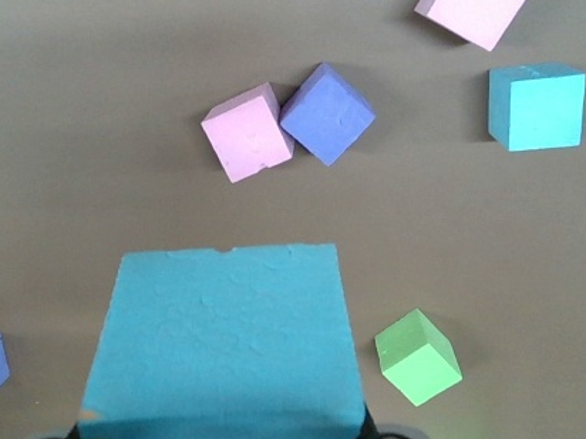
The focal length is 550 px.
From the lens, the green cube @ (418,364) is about 56.1cm away.
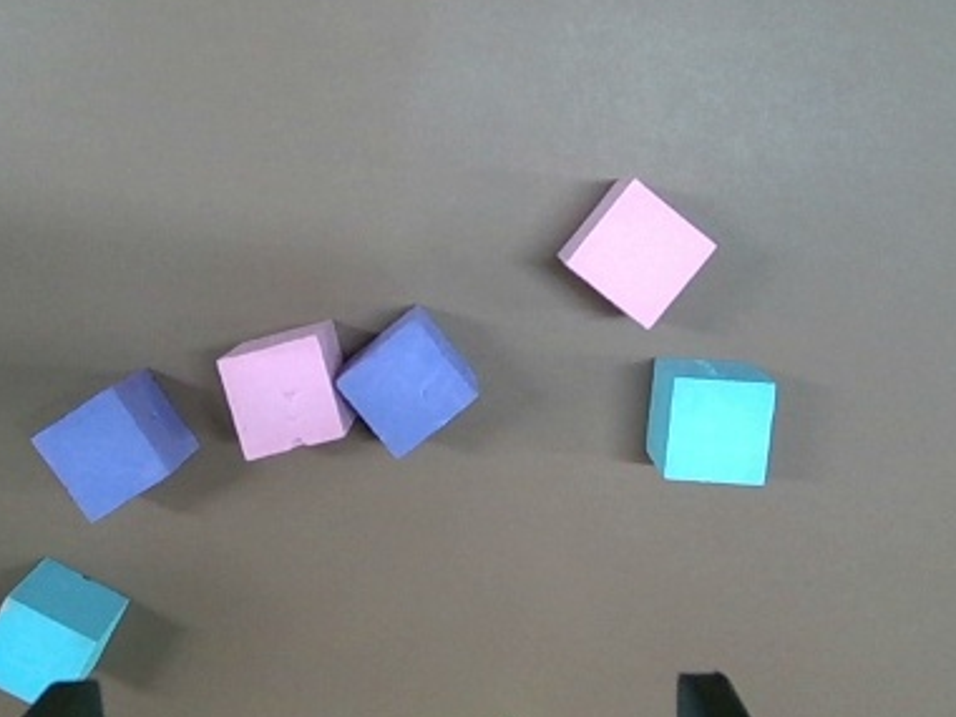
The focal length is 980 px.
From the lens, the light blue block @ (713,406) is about 55.0cm away.
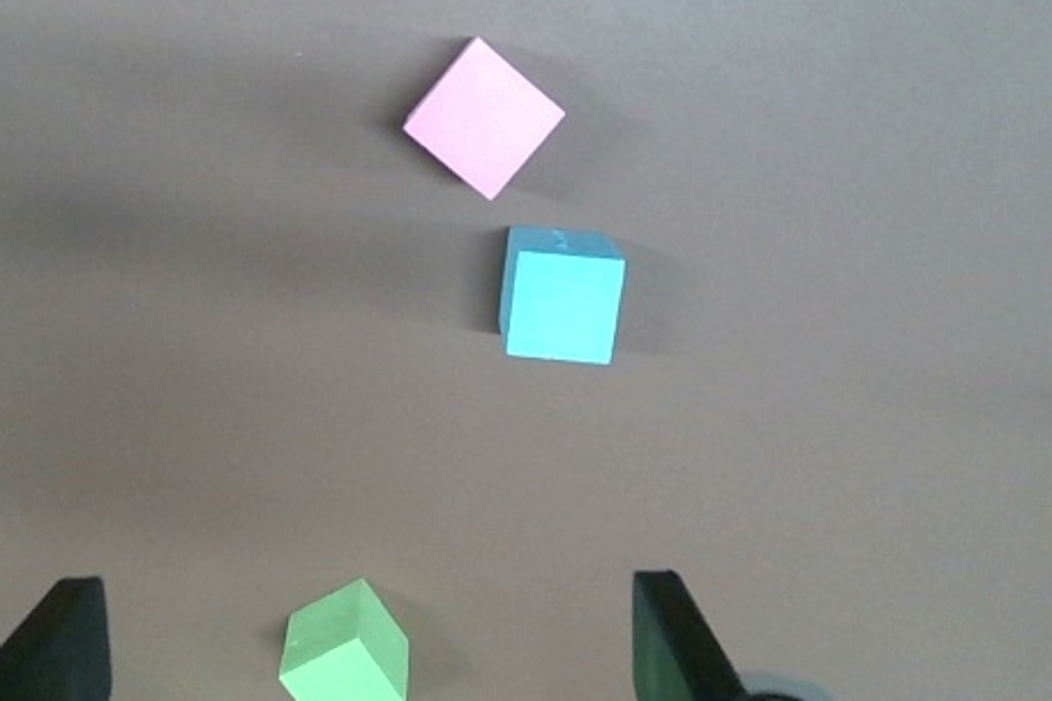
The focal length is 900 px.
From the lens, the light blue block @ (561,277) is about 48.1cm away.
